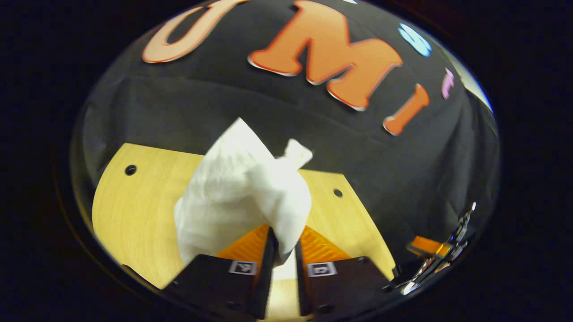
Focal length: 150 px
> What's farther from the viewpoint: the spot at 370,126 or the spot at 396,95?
The spot at 370,126 is deeper.
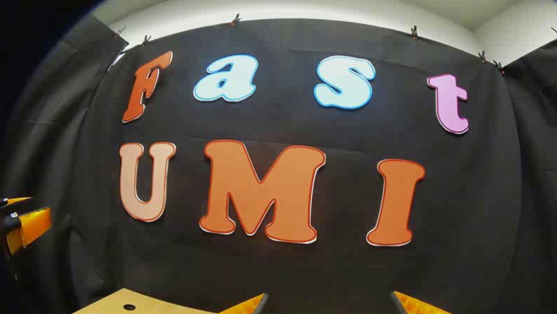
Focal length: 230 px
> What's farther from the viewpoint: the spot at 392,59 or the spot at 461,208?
The spot at 392,59 is deeper.
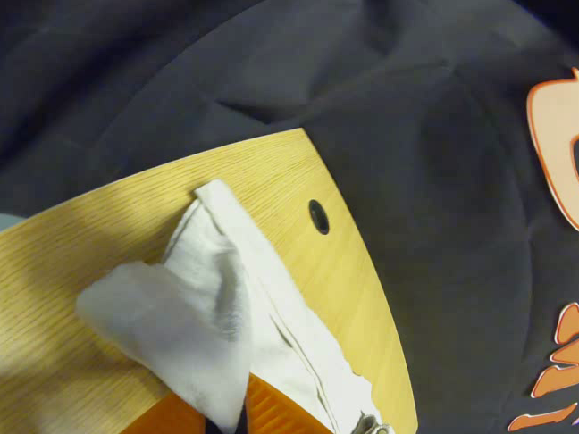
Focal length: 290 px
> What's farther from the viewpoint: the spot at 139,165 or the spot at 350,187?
The spot at 350,187 is deeper.
